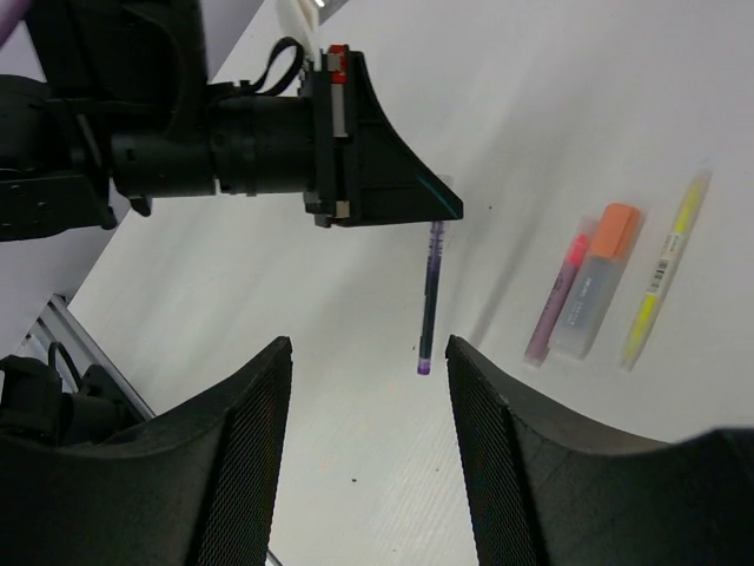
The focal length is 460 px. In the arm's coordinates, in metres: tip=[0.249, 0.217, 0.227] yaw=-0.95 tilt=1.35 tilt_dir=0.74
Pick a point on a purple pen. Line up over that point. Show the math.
Purple pen: at (438, 226)
Where the gripper would land: (518, 432)
Gap right in the picture: about -0.018 m
Gap up in the picture: about 0.130 m
Picture right, in the arm's axes = (cos(yaw), sin(yaw)) = (cos(-0.95), sin(-0.95)) = (0.582, -0.813)
Picture up, in the arm's axes = (-sin(yaw), cos(yaw)) = (0.813, 0.582)
Move = gap right * picture right + gap up * picture up = -0.018 * (0.582, -0.813) + 0.130 * (0.813, 0.582) = (0.095, 0.090) m
Goal = tip + move = (0.249, 0.217) + (0.095, 0.090) = (0.344, 0.307) m
Length of the move = sqrt(0.095^2 + 0.090^2) = 0.131 m
Lined up to begin with (within 0.02 m)? 0.131 >= 0.02, so no
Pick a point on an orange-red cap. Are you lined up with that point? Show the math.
Orange-red cap: at (619, 224)
Where the gripper would land: (518, 432)
Gap right in the picture: about 0.094 m
Gap up in the picture: about 0.132 m
Picture right, in the arm's axes = (cos(yaw), sin(yaw)) = (cos(-0.95), sin(-0.95)) = (0.582, -0.813)
Picture up, in the arm's axes = (-sin(yaw), cos(yaw)) = (0.813, 0.582)
Move = gap right * picture right + gap up * picture up = 0.094 * (0.582, -0.813) + 0.132 * (0.813, 0.582) = (0.162, 0.000) m
Goal = tip + move = (0.249, 0.217) + (0.162, 0.000) = (0.411, 0.217) m
Length of the move = sqrt(0.162^2 + 0.000^2) = 0.162 m
Lined up (within 0.02 m)? 0.162 >= 0.02, so no
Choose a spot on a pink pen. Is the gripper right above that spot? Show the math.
Pink pen: at (537, 348)
Where the gripper would land: (518, 432)
Gap right in the picture: about 0.023 m
Gap up in the picture: about 0.056 m
Picture right, in the arm's axes = (cos(yaw), sin(yaw)) = (cos(-0.95), sin(-0.95)) = (0.582, -0.813)
Picture up, in the arm's axes = (-sin(yaw), cos(yaw)) = (0.813, 0.582)
Move = gap right * picture right + gap up * picture up = 0.023 * (0.582, -0.813) + 0.056 * (0.813, 0.582) = (0.059, 0.014) m
Goal = tip + move = (0.249, 0.217) + (0.059, 0.014) = (0.308, 0.231) m
Length of the move = sqrt(0.059^2 + 0.014^2) = 0.061 m
Lined up (within 0.02 m)? 0.061 >= 0.02, so no
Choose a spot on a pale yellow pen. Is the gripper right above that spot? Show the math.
Pale yellow pen: at (687, 215)
Where the gripper would land: (518, 432)
Gap right in the picture: about 0.136 m
Gap up in the picture: about 0.132 m
Picture right, in the arm's axes = (cos(yaw), sin(yaw)) = (cos(-0.95), sin(-0.95)) = (0.582, -0.813)
Picture up, in the arm's axes = (-sin(yaw), cos(yaw)) = (0.813, 0.582)
Move = gap right * picture right + gap up * picture up = 0.136 * (0.582, -0.813) + 0.132 * (0.813, 0.582) = (0.186, -0.034) m
Goal = tip + move = (0.249, 0.217) + (0.186, -0.034) = (0.435, 0.183) m
Length of the move = sqrt(0.186^2 + (-0.034)^2) = 0.189 m
Lined up (within 0.02 m)? 0.189 >= 0.02, so no
